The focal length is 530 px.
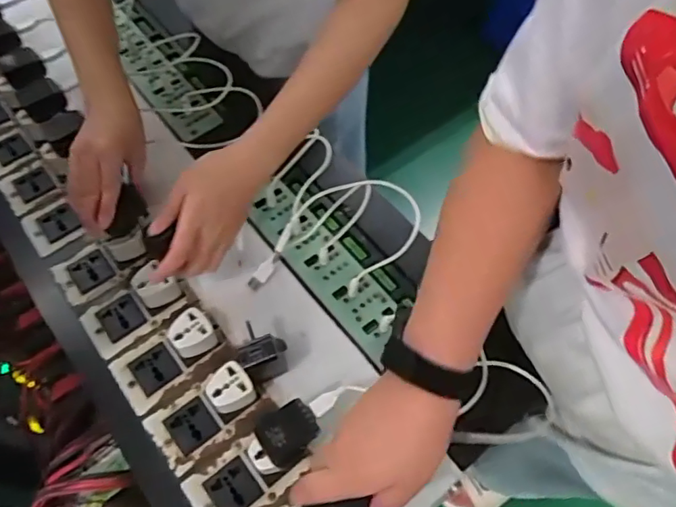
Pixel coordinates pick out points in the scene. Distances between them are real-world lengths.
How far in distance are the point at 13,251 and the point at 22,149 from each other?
5.80 inches

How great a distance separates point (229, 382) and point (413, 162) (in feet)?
4.145

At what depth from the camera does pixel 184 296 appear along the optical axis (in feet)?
1.835

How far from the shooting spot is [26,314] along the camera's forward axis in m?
0.603

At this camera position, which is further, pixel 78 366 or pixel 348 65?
pixel 78 366

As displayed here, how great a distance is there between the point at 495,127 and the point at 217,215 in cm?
25.8

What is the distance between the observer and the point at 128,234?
0.553 m

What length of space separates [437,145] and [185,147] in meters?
1.130

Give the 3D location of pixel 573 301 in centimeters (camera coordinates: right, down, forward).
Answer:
(17.5, 3.6, 39.2)

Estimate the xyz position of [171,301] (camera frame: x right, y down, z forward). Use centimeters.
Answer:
(-17.6, 5.0, 55.6)

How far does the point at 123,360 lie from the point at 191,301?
0.287ft

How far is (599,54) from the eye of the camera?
25.0 centimetres

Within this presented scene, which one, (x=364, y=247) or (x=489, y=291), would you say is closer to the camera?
(x=489, y=291)

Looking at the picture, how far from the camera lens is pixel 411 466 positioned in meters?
0.370

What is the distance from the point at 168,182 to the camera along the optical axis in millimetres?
639

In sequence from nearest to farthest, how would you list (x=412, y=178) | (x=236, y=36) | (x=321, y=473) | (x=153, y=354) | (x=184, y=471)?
(x=321, y=473) < (x=184, y=471) < (x=153, y=354) < (x=236, y=36) < (x=412, y=178)

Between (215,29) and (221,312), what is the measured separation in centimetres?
38.2

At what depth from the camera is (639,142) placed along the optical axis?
232 mm

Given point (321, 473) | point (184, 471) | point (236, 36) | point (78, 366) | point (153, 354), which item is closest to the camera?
point (321, 473)

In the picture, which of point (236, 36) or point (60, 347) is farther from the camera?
point (236, 36)

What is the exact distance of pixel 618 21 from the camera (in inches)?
9.24

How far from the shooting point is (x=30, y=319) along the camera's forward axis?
23.79 inches

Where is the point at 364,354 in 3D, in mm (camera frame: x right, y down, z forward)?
(26, 100, 521)
